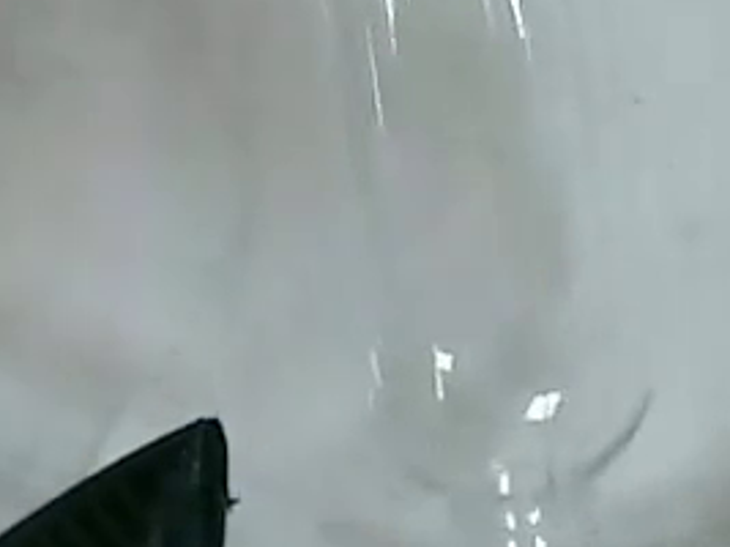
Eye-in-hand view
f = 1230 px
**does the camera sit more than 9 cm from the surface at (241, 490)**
Yes.

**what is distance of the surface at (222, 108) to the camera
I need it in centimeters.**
Looks like 18.5 cm.

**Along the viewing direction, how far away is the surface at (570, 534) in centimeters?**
Roughly 19.6 cm.

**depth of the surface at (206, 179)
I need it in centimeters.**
Roughly 18.6 cm from the viewpoint.

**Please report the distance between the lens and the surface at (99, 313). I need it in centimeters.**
Somewhere near 18.8 cm.

